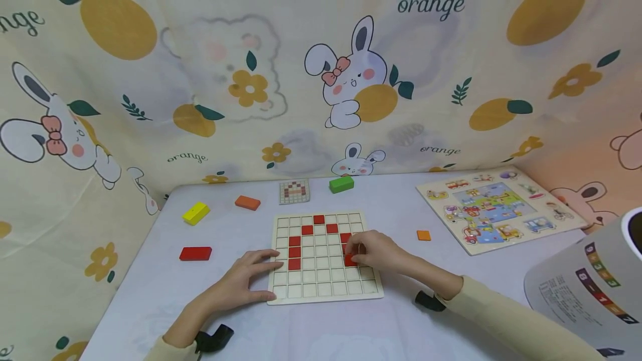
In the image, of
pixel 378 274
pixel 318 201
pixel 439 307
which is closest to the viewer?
pixel 439 307

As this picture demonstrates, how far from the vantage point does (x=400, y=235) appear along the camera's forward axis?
54.2 centimetres

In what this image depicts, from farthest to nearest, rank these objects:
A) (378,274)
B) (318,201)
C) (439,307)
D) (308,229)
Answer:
(318,201) → (308,229) → (378,274) → (439,307)

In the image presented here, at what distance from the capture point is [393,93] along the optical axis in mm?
475

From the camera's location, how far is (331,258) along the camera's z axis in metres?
0.507

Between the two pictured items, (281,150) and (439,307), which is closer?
(439,307)

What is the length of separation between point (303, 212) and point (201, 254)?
250 mm

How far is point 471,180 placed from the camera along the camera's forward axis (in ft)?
2.122

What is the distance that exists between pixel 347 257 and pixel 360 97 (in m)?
0.359

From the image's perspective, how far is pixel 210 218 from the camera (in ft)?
1.984

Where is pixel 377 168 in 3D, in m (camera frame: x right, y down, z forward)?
(0.173, -0.036, 0.666)

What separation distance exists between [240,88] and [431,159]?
1.643 ft

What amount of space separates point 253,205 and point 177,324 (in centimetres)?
30.6

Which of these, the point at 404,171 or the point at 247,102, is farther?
the point at 404,171

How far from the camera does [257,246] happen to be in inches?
21.27

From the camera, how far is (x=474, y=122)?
1.709 feet

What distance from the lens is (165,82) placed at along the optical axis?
409 millimetres

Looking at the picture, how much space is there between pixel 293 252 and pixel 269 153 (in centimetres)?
26.1

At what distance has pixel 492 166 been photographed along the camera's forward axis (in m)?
0.679

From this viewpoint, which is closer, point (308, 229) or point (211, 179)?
point (308, 229)

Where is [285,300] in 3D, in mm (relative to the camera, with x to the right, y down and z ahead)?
(-57, 252, 454)

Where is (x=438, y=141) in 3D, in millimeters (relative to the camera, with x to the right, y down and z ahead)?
(296, -105, 576)

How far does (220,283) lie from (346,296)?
231 mm
